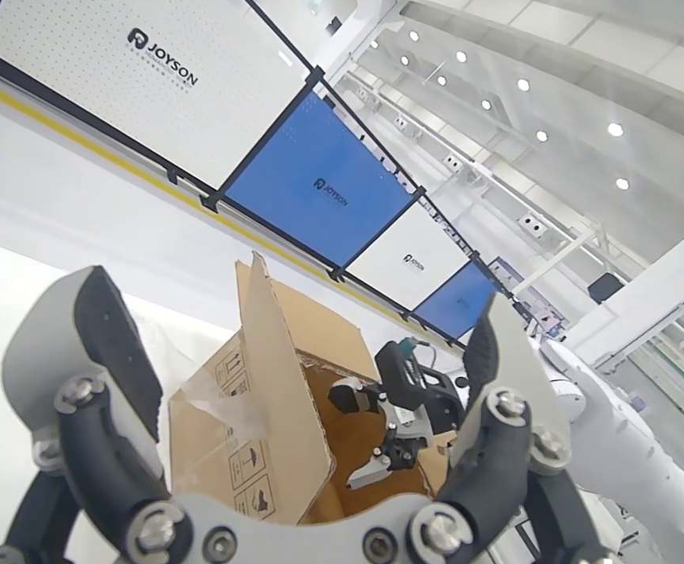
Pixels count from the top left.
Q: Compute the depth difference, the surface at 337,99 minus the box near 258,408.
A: 2.2m.
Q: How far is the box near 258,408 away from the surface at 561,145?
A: 7.8m.
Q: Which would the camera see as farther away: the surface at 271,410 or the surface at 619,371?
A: The surface at 619,371.
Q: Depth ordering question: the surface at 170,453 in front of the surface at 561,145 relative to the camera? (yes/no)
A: Yes.
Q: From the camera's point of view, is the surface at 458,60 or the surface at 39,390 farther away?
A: The surface at 458,60.
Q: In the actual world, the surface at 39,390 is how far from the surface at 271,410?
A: 0.3m.
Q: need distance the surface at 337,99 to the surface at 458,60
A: 5.4m.
